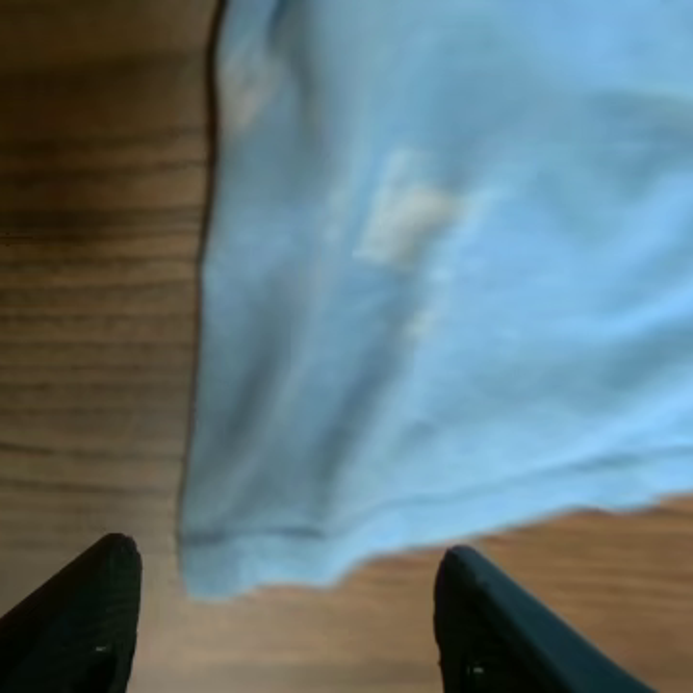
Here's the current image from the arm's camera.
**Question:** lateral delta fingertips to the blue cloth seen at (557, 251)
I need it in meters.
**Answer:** right by 0.062 meters

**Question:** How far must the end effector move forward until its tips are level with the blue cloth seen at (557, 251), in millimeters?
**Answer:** approximately 68 millimeters

